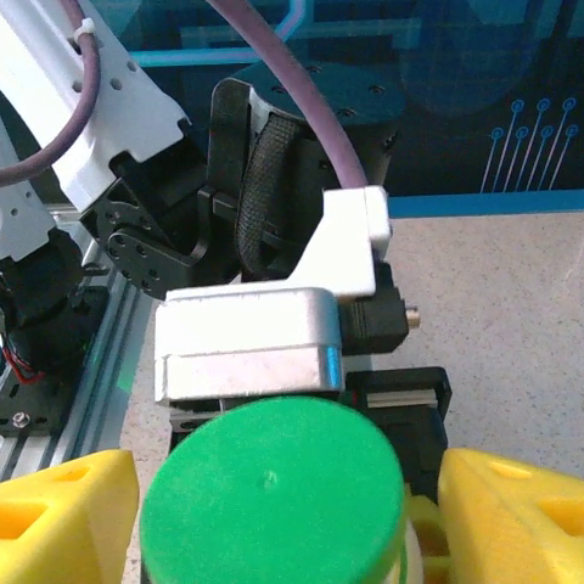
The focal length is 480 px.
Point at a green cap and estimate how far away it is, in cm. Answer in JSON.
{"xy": [282, 492], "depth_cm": 7.1}
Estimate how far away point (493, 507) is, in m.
0.07
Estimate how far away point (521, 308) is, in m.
0.54
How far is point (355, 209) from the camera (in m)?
0.12
